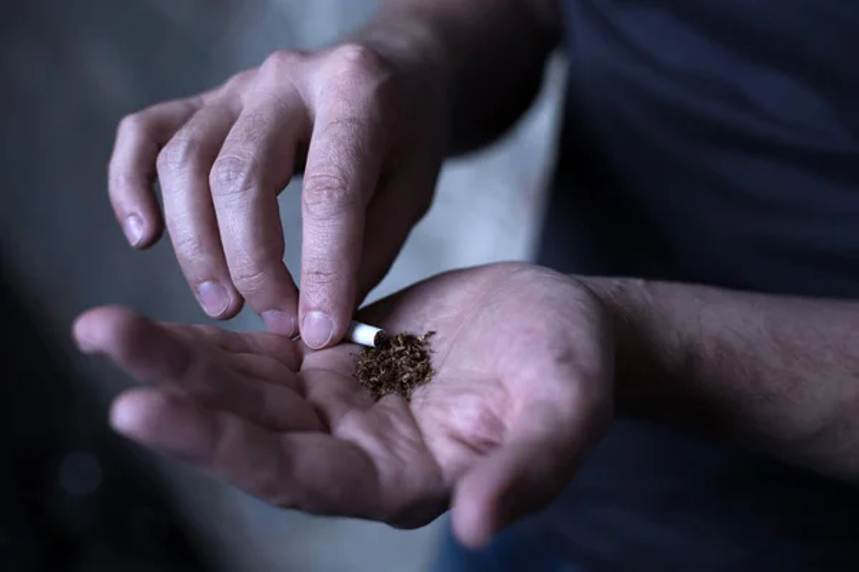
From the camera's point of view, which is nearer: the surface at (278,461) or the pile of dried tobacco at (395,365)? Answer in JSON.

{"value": "surface at (278,461)"}

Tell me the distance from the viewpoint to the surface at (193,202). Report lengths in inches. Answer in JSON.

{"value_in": 15.5}

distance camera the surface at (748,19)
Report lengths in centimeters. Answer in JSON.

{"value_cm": 43.4}

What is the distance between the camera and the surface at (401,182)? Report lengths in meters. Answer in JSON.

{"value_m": 0.428}

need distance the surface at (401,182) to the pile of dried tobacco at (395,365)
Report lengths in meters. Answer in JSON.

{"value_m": 0.083}

